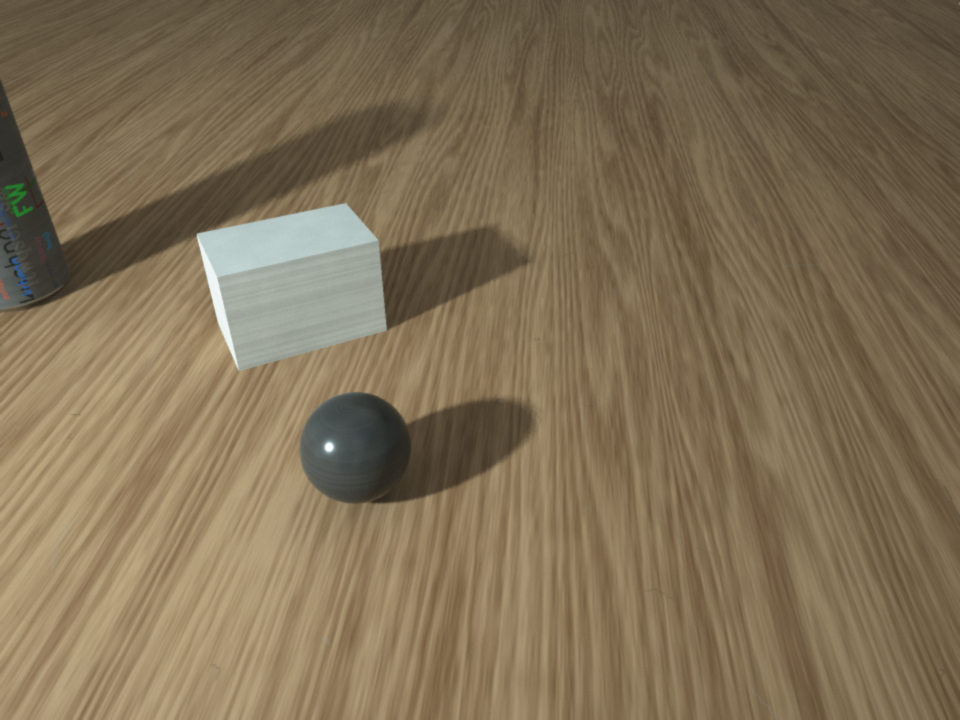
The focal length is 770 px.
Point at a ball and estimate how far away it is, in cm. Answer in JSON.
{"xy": [355, 447], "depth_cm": 25.6}
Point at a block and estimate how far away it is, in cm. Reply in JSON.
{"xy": [294, 283], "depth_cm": 33.6}
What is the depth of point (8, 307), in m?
0.38
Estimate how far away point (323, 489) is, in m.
0.26
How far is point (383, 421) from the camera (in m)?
0.26
